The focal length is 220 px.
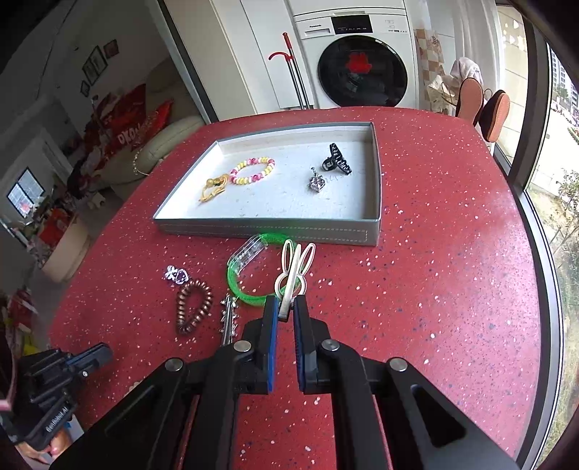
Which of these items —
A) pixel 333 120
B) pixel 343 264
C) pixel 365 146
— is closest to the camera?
pixel 343 264

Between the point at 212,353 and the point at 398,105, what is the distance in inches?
53.29

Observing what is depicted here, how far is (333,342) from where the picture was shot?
78 mm

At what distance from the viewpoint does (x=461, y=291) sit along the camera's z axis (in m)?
0.146

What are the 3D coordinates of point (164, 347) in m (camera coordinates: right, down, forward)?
(-0.125, 0.106, 0.193)

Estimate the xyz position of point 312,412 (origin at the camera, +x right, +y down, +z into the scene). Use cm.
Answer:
(2.2, 12.1, 12.9)

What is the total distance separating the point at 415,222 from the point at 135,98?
274.4 cm

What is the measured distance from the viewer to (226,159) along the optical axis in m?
0.391

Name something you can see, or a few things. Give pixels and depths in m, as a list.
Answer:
- grey rectangular tray (268, 228): 0.220 m

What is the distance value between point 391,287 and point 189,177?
0.334 metres

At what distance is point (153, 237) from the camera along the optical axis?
1.029ft

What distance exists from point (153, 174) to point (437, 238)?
61.8 cm

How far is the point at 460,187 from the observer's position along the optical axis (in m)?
0.208

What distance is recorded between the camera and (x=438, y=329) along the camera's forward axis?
13.6 centimetres

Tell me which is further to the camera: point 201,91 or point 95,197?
point 95,197

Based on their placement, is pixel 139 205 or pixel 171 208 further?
pixel 139 205

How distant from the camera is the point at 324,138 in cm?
32.6

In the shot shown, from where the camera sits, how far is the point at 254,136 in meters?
0.358
